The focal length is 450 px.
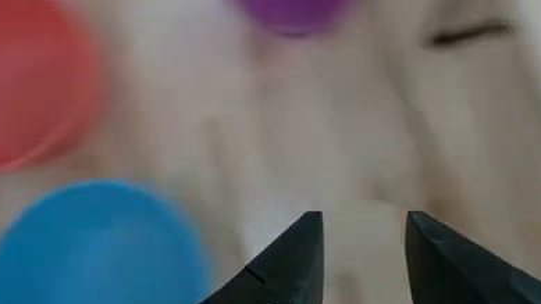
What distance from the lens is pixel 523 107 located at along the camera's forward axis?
353mm

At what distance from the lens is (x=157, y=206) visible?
13.29 inches

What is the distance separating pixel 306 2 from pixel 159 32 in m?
0.133

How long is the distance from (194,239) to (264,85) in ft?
0.459

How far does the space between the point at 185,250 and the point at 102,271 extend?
0.223ft

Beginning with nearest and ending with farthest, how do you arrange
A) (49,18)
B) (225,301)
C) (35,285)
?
1. (225,301)
2. (35,285)
3. (49,18)

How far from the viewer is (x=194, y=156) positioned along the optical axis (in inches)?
15.27

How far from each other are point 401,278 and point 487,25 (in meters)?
0.228

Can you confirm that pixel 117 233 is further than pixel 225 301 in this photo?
Yes

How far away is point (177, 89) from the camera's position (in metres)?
0.403

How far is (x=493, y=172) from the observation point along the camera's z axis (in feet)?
1.135

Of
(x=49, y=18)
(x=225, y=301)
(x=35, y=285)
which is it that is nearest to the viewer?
(x=225, y=301)

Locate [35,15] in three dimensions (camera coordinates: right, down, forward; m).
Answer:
(-0.184, -0.108, 0.387)

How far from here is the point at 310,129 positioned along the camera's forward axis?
1.238ft

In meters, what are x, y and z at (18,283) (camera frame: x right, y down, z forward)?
(-0.171, 0.091, 0.332)

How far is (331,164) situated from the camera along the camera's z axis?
0.368m

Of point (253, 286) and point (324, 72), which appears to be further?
point (324, 72)

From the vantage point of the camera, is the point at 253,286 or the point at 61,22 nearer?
the point at 253,286

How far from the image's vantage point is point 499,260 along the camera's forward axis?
75 mm

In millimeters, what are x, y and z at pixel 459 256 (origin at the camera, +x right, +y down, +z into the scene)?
(34, 19, 77)

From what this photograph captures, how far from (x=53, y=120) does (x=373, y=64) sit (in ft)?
0.895

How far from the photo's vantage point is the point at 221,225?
1.220ft

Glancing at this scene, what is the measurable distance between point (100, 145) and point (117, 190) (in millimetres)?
95
